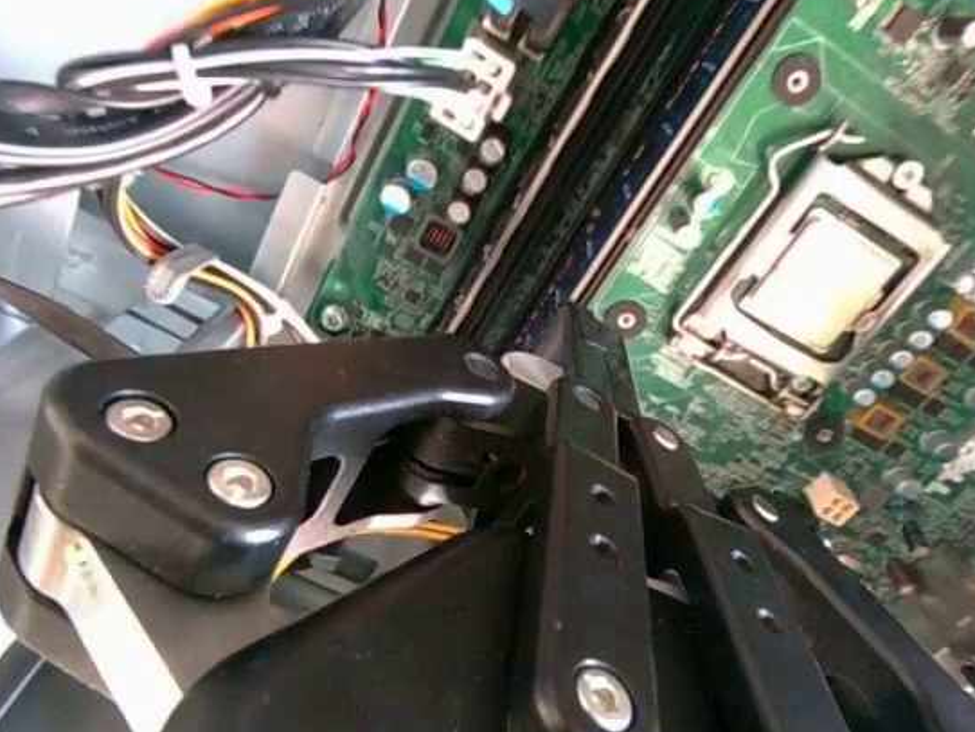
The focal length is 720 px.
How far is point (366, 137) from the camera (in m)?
0.192
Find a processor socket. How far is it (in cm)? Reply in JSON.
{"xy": [830, 258], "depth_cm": 19.1}
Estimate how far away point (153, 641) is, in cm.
6.6
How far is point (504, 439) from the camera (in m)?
0.115
